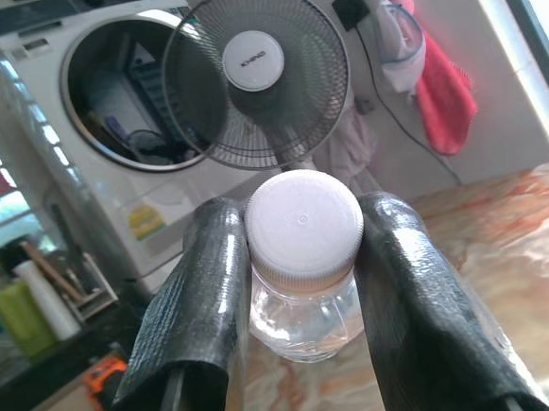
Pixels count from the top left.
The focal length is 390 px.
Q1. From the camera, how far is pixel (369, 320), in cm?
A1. 8 cm.

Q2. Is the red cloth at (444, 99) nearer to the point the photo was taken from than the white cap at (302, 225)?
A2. Nope.

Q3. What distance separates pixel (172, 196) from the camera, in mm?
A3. 1019 mm.

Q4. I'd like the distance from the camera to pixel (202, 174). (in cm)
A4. 107 cm.

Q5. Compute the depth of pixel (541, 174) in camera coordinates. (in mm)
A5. 758 mm.

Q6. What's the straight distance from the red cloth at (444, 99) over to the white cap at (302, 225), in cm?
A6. 93 cm.

